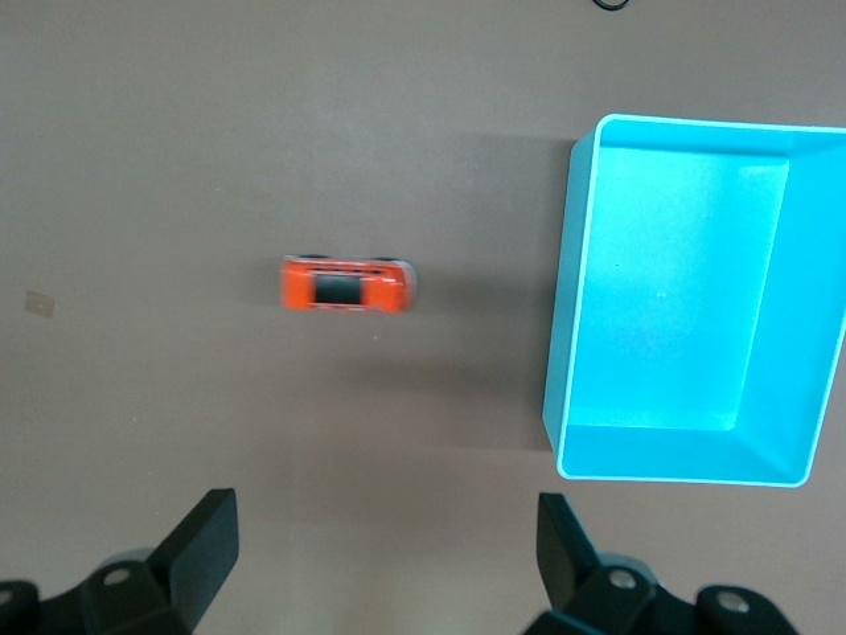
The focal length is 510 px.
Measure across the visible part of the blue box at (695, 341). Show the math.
True span ≈ 31.9 cm
Endpoints: (687, 480), (709, 122)
Span in the image = √((709 - 687)² + (480 - 122)²) = 359 px
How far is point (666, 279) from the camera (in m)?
0.54
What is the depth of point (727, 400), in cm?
56.3
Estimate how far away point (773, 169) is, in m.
0.51
